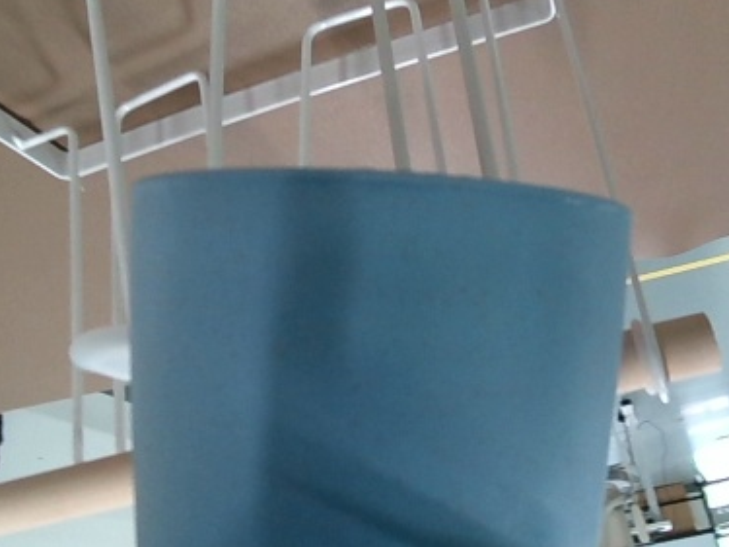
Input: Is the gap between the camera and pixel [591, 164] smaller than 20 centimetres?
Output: no
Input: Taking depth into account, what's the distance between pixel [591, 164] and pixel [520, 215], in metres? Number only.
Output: 0.362
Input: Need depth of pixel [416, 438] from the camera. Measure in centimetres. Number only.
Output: 8.1
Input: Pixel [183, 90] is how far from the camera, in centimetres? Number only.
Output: 32.6
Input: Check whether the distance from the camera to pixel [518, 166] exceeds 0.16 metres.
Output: yes
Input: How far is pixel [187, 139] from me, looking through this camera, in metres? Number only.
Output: 0.354
